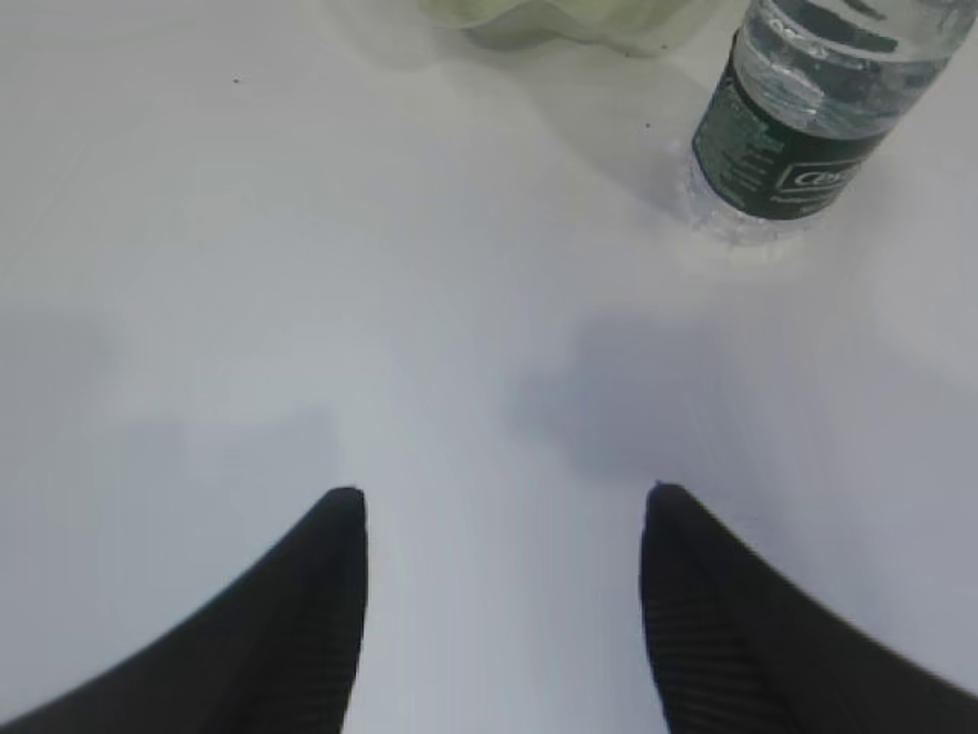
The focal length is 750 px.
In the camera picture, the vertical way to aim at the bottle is up.
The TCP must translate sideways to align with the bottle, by 10 cm to the right.
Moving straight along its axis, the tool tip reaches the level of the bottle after 14 cm.
